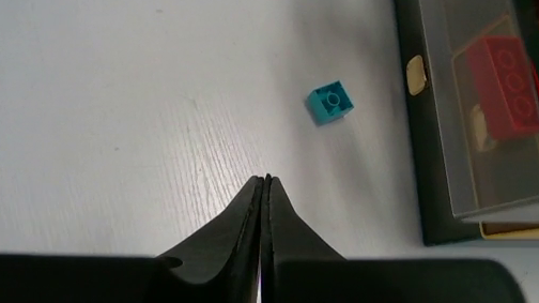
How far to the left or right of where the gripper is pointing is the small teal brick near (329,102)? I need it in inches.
2.0 right
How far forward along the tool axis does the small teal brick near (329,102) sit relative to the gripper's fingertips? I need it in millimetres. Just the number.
204
